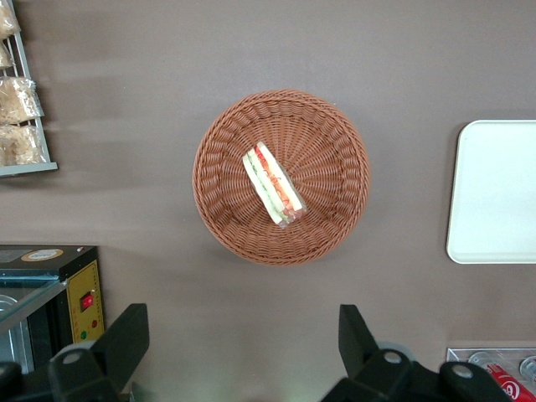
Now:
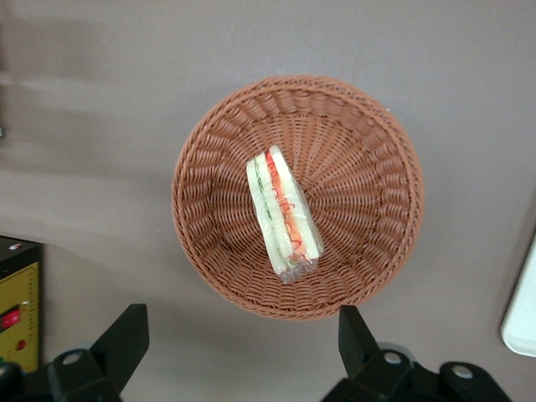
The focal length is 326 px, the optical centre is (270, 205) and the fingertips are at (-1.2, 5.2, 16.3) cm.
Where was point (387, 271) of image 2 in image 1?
[353, 217]
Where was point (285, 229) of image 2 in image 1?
[277, 195]
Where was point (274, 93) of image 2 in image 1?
[253, 105]
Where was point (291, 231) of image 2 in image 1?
[281, 195]
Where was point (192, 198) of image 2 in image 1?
[207, 188]
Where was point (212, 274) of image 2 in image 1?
[230, 241]
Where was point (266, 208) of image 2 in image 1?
[262, 184]
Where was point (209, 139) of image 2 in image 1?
[214, 144]
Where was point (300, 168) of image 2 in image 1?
[280, 155]
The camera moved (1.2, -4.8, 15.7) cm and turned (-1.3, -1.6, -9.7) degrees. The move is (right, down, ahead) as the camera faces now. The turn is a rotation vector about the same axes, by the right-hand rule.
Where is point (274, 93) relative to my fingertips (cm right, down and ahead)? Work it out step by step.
In image 1: (253, 105)
Lens distortion: small
Without the rotation = (253, 105) rotated by (1.3, 1.6, 9.7) degrees = (280, 96)
Disparity in x = 280 - 274 = 6 px, too small to triangulate
Estimated depth: about 35.9 cm
Right of the camera = (x - centre x) * depth / focal length = (274 - 270) * 35.9 / 326 = 0.4 cm
Down from the camera = (y - centre y) * depth / focal length = (93 - 205) * 35.9 / 326 = -12.3 cm
Offset = (right, down, depth) - fingertips = (0.4, -12.3, 35.9) - (-1.2, 5.2, 16.3) = (1.6, -17.5, 19.6) cm
Would closing now pinch that exact spot? no
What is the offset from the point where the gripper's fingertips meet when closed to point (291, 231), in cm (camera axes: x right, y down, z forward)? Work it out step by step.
In image 1: (281, 195)
Lens distortion: small
Without the rotation = (281, 195) rotated by (1.3, 1.6, 9.7) degrees = (292, 190)
Disparity in y = 190 - 231 = -41 px
Pixels from centre = 190 - 205 = -15 px
Depth = (focal length * move down - pixels from centre * move ahead) / disparity = (326 * (-4.8) - (-15) * 15.7) / (-41) = (-1564.8 - (-235.5)) / (-41) = -1329.3 / (-41) = 32.4 cm
Right of the camera = (x - centre x) * depth / focal length = (291 - 270) * 32.4 / 326 = 2.1 cm
Down from the camera = (y - centre y) * depth / focal length = (231 - 205) * 32.4 / 326 = 2.6 cm
Offset = (right, down, depth) - fingertips = (2.1, 2.6, 32.4) - (-1.2, 5.2, 16.3) = (3.3, -2.6, 16.1) cm
Would closing now pinch that exact spot? no
